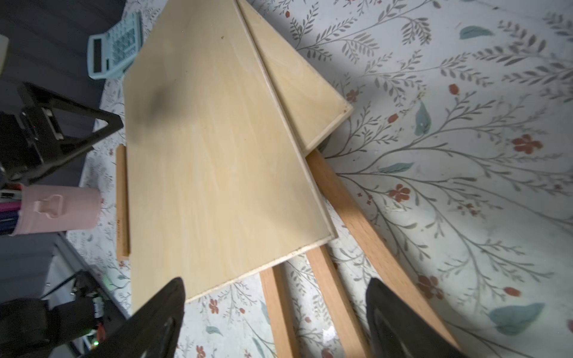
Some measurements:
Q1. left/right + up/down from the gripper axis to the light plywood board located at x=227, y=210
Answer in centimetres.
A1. Go 5.1 centimetres left and 3.1 centimetres down.

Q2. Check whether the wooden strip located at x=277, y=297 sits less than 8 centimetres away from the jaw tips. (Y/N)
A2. N

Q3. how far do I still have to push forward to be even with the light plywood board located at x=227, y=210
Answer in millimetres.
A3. 102 millimetres.

